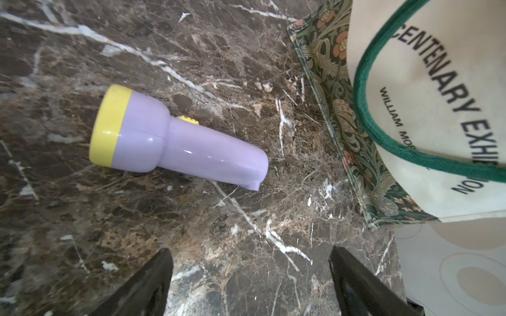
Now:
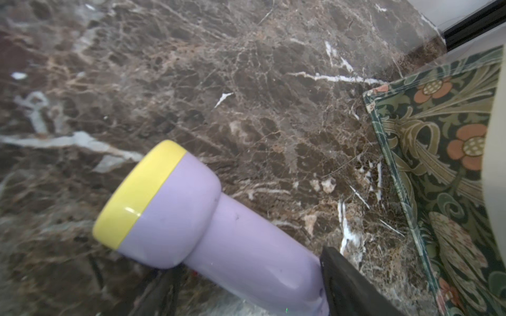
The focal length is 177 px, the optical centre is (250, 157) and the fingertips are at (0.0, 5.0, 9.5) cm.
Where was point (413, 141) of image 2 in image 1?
[318, 56]
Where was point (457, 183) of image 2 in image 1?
[339, 72]
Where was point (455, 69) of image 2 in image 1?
[335, 0]
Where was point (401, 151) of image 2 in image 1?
[315, 68]
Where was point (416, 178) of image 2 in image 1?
[324, 84]
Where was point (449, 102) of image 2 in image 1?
[333, 23]
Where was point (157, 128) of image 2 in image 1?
[140, 31]
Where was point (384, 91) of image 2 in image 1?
[300, 25]
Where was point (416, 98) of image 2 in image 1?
[318, 25]
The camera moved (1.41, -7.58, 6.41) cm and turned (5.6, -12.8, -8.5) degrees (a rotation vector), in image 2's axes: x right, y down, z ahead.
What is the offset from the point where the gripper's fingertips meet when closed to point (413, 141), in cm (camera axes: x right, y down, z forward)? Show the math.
Same point in image 1: (318, 56)
Lens distortion: small, but non-square pixels can throw off triangulation
Depth by eye ≈ 17.1 cm
Right of the camera ≈ 15.7 cm
Down from the camera ≈ -1.4 cm
Offset = (right, down, depth) - fingertips = (15.7, -1.4, 17.1) - (0.0, 5.0, 9.5) = (15.7, -6.4, 7.6) cm
Between the fingers? no
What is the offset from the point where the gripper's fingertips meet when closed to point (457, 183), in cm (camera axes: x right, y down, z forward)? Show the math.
Same point in image 1: (339, 72)
Lens distortion: small, but non-square pixels can throw off triangulation
Depth by eye ≈ 14.1 cm
Right of the camera = (x - centre x) · depth / focal length = (457 - 250) · 14.1 / 177 = 16.5 cm
Down from the camera = (y - centre y) · depth / focal length = (183 - 157) · 14.1 / 177 = 2.1 cm
Offset = (right, down, depth) - fingertips = (16.5, 2.1, 14.1) - (0.0, 5.0, 9.5) = (16.5, -2.9, 4.6) cm
Between the fingers? no
